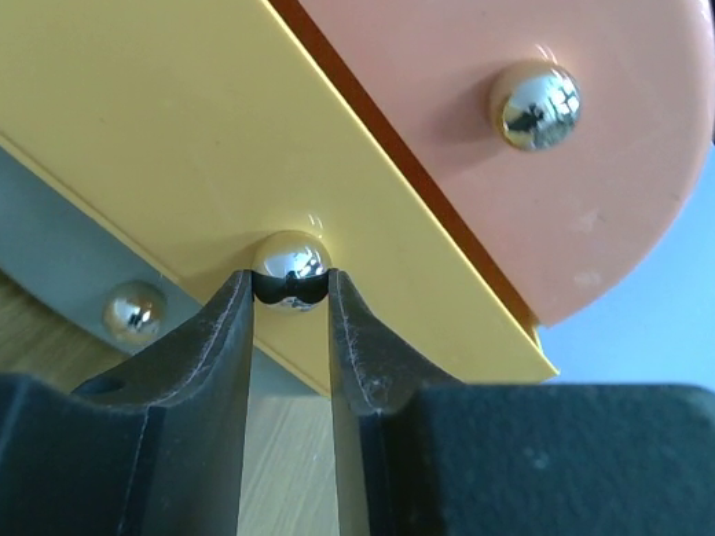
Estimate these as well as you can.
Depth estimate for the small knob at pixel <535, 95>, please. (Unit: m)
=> It's about 0.131 metres away.
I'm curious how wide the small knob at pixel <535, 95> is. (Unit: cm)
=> 2.1 centimetres wide.
